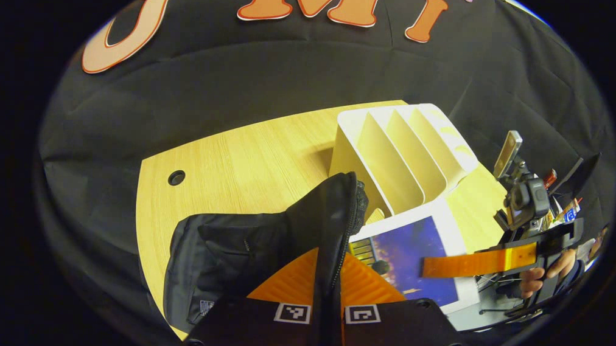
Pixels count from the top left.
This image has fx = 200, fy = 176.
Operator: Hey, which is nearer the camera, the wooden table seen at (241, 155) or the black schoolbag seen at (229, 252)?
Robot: The black schoolbag.
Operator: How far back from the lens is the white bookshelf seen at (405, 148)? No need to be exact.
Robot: 41cm.
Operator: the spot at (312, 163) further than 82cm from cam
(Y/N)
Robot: N.
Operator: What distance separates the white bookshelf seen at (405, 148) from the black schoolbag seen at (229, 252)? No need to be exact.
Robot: 44cm.
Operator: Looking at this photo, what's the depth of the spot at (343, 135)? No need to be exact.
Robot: 35cm.
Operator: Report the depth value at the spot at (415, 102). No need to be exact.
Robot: 75cm.
